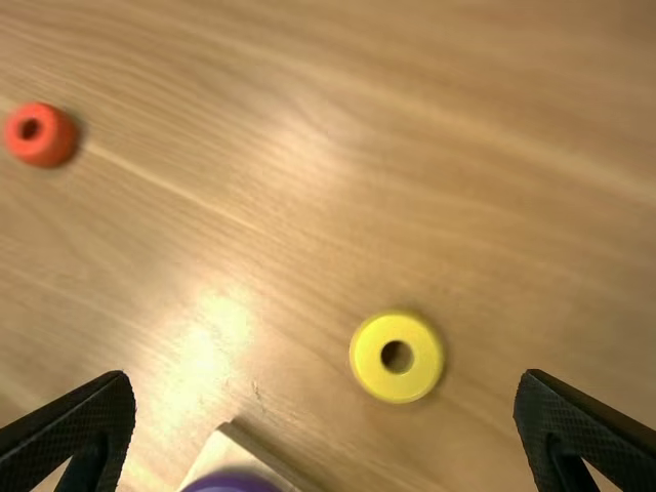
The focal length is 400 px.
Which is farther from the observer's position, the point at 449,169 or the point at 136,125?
the point at 136,125

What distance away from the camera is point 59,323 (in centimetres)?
25.6

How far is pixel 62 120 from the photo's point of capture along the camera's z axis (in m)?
0.265

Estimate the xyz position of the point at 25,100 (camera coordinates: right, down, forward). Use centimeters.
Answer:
(-21.9, -10.9, 29.1)

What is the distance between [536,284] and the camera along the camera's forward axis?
220 millimetres

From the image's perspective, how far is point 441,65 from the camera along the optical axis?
249 mm

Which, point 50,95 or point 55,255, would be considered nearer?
point 55,255

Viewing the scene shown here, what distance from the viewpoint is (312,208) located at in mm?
245

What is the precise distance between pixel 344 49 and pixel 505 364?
0.711 feet

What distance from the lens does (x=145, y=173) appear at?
26.6 centimetres

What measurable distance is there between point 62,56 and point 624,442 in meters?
0.376

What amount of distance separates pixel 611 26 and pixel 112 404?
1.040 ft

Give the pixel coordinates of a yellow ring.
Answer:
[397, 356]

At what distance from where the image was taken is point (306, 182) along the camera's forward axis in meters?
0.249

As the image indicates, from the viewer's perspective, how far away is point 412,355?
20.7 centimetres

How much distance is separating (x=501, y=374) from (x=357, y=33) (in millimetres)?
229

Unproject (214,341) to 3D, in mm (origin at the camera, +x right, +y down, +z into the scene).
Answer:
(-64, 57, 240)

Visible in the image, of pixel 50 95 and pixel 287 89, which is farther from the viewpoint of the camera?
pixel 50 95
